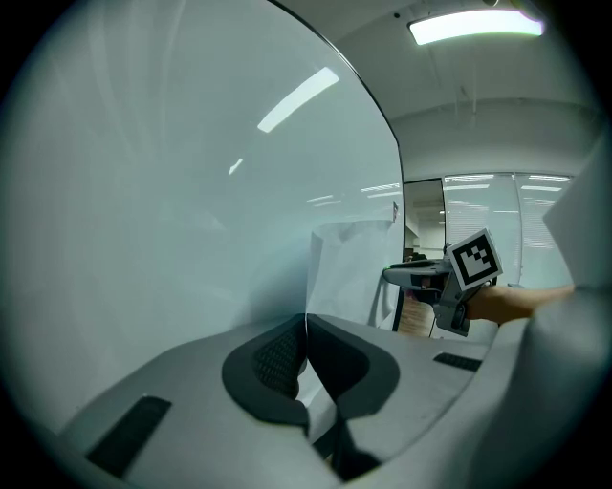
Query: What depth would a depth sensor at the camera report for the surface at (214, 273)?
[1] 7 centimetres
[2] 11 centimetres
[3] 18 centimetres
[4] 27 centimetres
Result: 1
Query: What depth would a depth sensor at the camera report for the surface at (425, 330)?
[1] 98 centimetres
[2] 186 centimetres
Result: 2
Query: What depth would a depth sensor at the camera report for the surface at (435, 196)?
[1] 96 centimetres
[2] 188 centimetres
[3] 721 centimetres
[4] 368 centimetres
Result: 2
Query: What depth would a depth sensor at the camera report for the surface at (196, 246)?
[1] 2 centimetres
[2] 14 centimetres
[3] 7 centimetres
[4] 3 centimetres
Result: 3
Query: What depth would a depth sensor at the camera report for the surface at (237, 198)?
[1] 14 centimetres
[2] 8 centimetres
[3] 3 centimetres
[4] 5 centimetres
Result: 2
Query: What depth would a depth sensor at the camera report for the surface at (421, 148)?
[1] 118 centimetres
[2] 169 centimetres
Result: 2
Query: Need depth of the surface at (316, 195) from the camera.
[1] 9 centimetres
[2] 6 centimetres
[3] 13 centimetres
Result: 3
